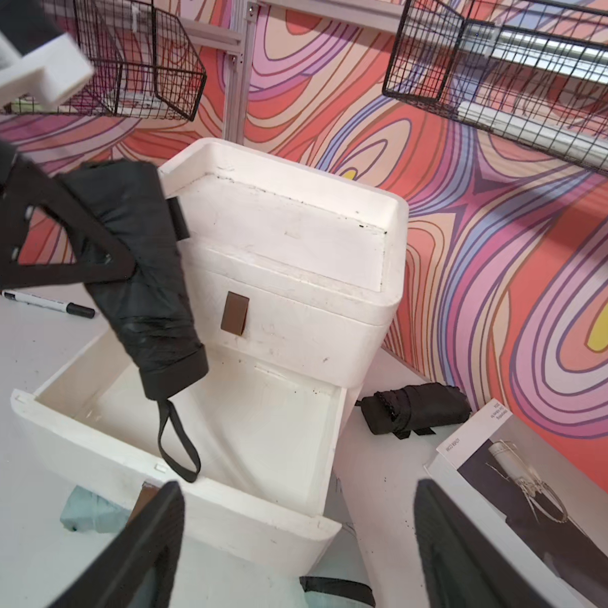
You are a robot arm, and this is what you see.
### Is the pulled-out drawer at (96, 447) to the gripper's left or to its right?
left

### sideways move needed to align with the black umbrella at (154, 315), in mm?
left: 109 mm

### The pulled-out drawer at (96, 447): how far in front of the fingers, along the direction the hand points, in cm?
approximately 12.5 cm

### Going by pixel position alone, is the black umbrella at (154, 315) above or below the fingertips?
above

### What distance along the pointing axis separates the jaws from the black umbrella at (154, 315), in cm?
approximately 15.2 cm

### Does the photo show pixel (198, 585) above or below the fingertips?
below

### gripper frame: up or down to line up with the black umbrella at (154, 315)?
down

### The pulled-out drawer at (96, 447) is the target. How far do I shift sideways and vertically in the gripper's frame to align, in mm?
left: 161 mm, down: 122 mm

